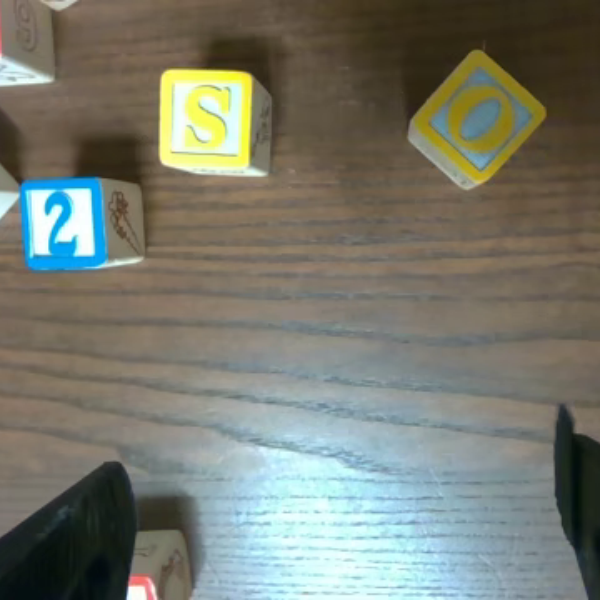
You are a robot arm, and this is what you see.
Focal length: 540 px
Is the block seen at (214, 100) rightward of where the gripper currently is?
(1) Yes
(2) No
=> (2) No
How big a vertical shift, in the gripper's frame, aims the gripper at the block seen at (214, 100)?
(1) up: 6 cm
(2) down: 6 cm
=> (1) up: 6 cm
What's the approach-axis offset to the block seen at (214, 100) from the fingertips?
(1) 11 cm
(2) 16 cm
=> (1) 11 cm
